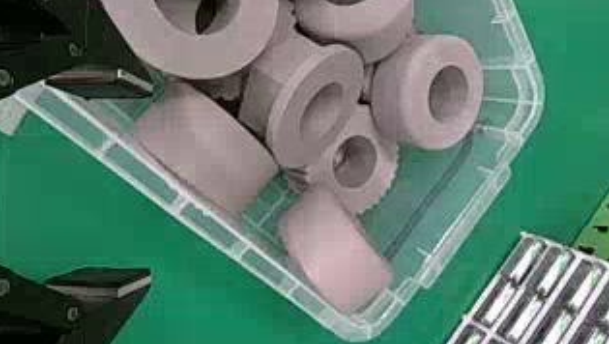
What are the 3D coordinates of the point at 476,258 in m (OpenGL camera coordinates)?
(0.253, -0.127, -0.596)

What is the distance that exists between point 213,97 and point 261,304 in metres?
0.231

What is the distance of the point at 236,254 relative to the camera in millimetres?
251

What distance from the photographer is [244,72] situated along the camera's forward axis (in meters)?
0.307

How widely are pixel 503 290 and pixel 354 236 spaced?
0.423 metres

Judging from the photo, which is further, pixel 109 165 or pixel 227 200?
pixel 227 200

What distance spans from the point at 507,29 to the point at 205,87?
237mm

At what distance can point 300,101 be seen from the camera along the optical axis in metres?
0.283

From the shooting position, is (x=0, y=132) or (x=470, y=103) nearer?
(x=0, y=132)

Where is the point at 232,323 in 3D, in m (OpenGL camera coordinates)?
(-0.072, -0.154, -0.424)

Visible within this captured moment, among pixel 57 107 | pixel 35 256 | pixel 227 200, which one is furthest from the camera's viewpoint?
pixel 35 256

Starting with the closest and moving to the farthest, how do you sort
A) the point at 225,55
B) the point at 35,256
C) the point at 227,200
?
the point at 225,55, the point at 227,200, the point at 35,256

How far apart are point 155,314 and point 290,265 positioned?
16.5 cm

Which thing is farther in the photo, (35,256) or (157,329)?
(157,329)

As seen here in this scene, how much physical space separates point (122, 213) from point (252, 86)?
0.523 ft

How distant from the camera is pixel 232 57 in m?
0.261

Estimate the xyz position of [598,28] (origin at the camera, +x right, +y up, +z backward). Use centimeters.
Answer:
(45.2, 22.2, -61.6)

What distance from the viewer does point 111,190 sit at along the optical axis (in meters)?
0.347

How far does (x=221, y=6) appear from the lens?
286mm

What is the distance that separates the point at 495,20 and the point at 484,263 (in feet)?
1.325

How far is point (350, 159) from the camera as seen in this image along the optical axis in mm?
429

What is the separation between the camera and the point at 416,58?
1.077 feet

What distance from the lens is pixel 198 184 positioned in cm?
27.0
